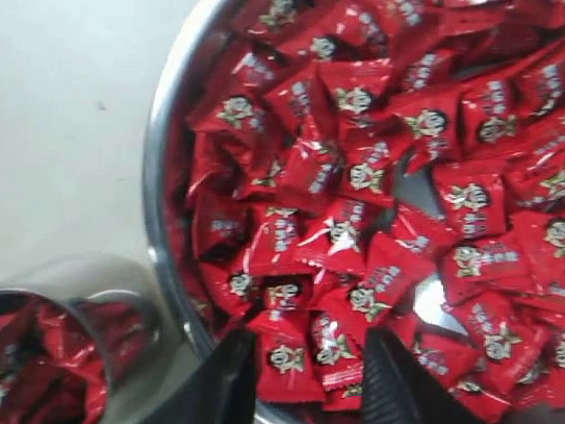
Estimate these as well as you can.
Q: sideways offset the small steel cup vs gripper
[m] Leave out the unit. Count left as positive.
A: +0.084
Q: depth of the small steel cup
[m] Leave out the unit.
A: 0.191
